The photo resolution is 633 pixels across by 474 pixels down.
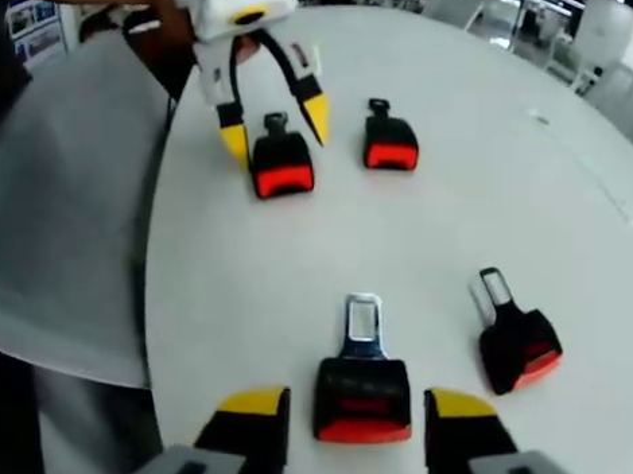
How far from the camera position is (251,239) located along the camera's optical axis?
21.9 cm

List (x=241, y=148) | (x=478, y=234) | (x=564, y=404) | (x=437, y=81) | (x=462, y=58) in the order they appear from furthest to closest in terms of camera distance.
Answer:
(x=462, y=58) → (x=437, y=81) → (x=241, y=148) → (x=478, y=234) → (x=564, y=404)

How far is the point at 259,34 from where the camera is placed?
0.199 m

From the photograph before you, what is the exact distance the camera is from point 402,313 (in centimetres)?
17.7

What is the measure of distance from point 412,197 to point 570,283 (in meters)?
0.173

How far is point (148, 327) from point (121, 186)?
6.47 inches

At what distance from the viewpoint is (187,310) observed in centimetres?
18.3

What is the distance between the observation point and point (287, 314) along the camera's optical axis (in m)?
0.180

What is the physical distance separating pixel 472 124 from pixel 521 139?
0.086m

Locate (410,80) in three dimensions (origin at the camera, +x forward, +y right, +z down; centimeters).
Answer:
(42.6, 15.4, -27.9)

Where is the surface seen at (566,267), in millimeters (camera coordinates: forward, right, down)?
(191, 233, 22)

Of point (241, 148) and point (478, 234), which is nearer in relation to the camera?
point (478, 234)

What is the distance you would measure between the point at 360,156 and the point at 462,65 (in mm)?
514

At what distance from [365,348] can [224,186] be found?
0.629 feet

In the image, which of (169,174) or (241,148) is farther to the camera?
(169,174)

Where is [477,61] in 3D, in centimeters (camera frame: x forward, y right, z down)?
(58.3, 41.9, -50.1)

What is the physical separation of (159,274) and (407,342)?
7.51 inches

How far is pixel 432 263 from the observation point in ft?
0.654

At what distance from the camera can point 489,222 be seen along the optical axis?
22.3cm

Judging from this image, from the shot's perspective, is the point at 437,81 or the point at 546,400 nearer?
the point at 546,400

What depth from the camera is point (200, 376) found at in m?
0.154

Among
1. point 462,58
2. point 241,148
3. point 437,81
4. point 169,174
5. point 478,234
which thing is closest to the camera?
point 478,234

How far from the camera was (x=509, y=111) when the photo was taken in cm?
38.4
